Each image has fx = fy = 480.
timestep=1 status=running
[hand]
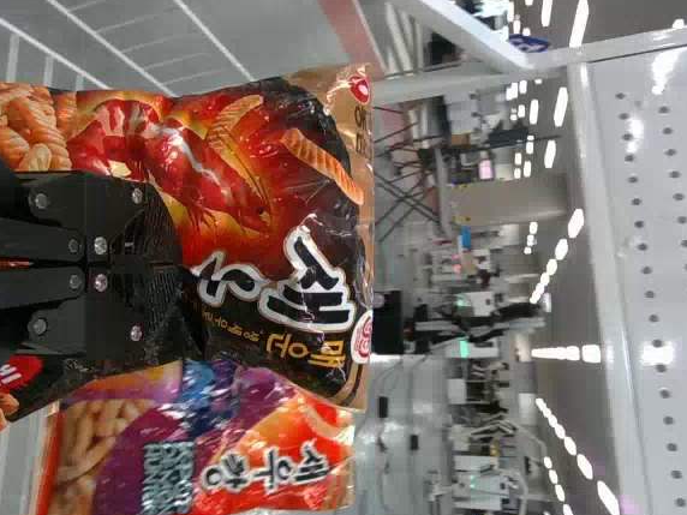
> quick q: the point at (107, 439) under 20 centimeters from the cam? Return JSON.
{"result": false}
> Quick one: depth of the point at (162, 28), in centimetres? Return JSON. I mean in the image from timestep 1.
{"result_cm": 32.8}
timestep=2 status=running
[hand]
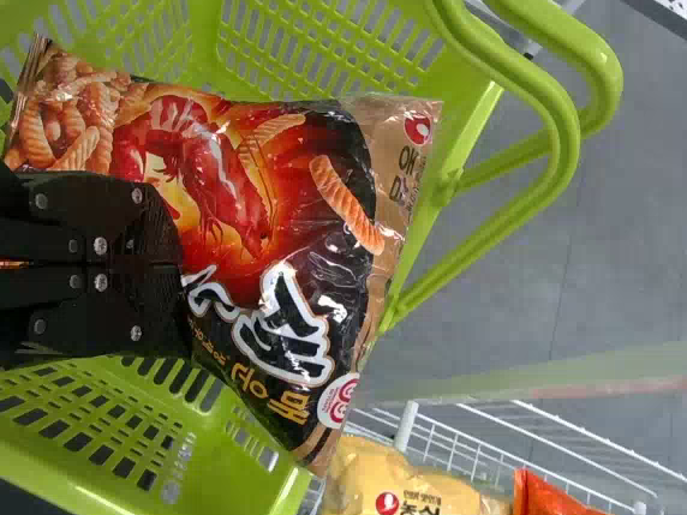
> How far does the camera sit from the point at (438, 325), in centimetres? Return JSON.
{"result_cm": 121.7}
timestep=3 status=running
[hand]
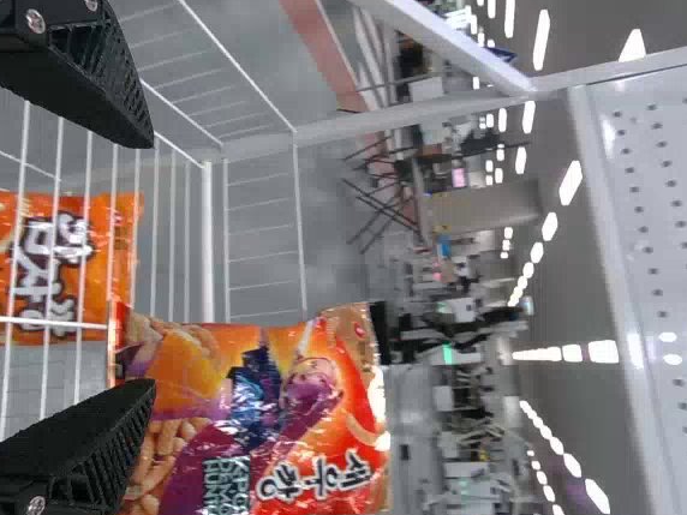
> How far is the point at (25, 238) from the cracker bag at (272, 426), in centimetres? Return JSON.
{"result_cm": 29.2}
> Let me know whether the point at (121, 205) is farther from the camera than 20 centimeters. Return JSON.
{"result": true}
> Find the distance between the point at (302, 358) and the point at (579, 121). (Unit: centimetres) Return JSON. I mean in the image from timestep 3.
{"result_cm": 29.0}
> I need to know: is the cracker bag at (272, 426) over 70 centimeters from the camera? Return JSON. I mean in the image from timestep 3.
{"result": false}
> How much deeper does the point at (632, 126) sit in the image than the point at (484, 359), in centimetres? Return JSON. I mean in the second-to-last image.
{"result_cm": 42.4}
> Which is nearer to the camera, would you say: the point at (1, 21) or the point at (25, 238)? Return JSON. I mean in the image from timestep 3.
{"result": "point at (1, 21)"}
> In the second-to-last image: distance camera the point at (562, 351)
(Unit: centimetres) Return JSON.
{"result_cm": 129.8}
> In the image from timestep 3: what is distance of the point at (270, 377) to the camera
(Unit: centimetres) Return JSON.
{"result_cm": 34.0}
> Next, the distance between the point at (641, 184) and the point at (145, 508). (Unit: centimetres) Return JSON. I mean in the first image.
{"result_cm": 39.2}
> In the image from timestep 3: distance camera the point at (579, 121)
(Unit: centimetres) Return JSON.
{"result_cm": 38.1}
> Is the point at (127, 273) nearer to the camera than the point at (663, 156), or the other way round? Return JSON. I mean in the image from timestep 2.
{"result": "point at (127, 273)"}
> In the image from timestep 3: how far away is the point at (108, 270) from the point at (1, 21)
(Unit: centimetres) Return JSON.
{"result_cm": 42.2}
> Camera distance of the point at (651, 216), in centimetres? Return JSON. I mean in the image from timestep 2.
{"result_cm": 154.2}
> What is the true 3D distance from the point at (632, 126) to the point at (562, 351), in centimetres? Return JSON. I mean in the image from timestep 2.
{"result_cm": 89.6}
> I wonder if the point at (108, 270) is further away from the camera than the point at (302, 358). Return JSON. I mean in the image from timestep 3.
{"result": true}
